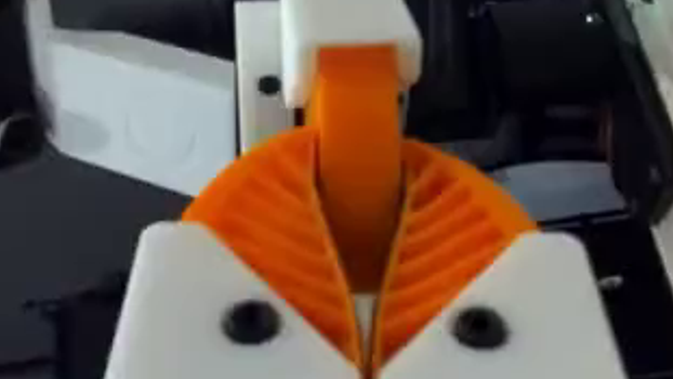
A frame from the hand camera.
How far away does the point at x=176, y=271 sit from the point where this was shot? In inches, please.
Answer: 5.9 in or so.
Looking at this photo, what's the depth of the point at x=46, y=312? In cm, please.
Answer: Maybe 188.6 cm.
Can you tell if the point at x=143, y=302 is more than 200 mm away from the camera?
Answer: No
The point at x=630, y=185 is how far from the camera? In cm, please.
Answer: It's about 41.7 cm away.
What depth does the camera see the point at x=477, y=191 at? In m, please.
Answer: I'd estimate 0.171 m.
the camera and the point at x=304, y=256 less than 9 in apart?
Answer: Yes
